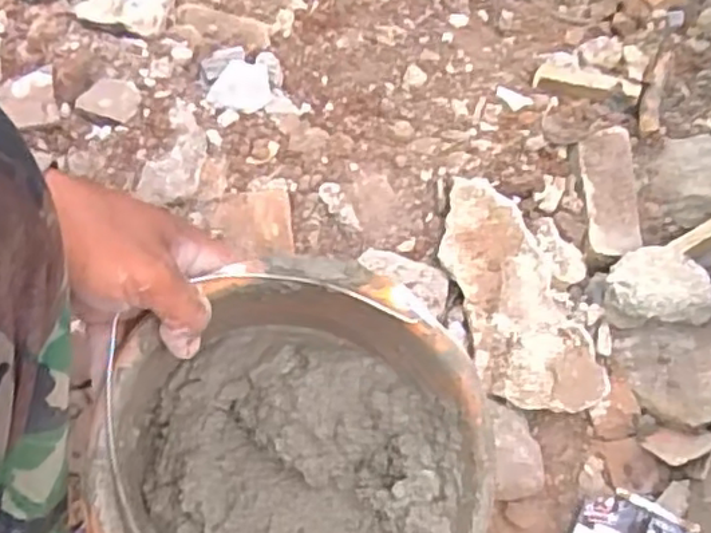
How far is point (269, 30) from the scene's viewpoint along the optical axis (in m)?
0.80

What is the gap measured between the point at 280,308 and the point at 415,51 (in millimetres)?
466

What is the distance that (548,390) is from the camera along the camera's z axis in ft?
2.04

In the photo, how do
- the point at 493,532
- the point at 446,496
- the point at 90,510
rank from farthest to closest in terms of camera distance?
1. the point at 493,532
2. the point at 446,496
3. the point at 90,510

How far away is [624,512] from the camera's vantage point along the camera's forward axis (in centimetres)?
61.7

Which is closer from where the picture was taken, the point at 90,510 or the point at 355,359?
the point at 90,510

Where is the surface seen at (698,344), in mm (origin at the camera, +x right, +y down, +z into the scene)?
(310, 71, 681)

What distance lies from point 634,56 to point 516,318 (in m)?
0.43

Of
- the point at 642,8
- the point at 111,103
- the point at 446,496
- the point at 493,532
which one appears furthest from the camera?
the point at 642,8

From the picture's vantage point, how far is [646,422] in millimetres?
667

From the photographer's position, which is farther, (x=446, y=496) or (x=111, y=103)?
(x=111, y=103)

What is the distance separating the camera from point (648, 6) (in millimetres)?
986

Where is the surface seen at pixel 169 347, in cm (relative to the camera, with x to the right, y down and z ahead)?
(-10.5, 4.6, 43.7)

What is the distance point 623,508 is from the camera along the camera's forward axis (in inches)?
24.31

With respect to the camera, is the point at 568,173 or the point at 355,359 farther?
the point at 568,173

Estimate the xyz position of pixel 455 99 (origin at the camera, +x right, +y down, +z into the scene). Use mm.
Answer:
(111, -184, 842)

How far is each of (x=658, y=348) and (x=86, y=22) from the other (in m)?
0.64

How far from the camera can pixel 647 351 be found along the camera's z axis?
69.0 centimetres

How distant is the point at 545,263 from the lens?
2.287 ft

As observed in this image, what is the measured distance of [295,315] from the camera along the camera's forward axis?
1.740ft

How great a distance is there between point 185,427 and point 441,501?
0.587 feet

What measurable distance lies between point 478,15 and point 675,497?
0.63 meters

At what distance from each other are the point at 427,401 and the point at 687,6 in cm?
74.0
